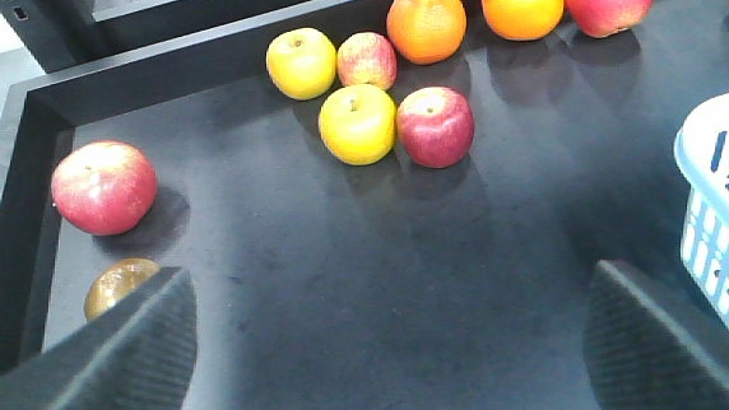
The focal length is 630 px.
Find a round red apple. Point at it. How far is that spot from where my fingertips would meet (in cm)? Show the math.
Where the fingertips would meet: pixel (393, 306), depth ≈ 12.0 cm
Round red apple: pixel (103, 185), depth ≈ 60.1 cm
Forward = object depth − fingertip depth = 60.1 − 12.0 = 48.1 cm
Right of the fingertips ≈ -27.2 cm
Down from the fingertips ≈ 0.5 cm
Total distance = √(forward² + right² + down²) = √(48.1² + (-27.2)² + 0.5²) = 55.3 cm
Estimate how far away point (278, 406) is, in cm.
50.1
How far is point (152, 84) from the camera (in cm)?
76.8
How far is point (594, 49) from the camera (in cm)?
73.2
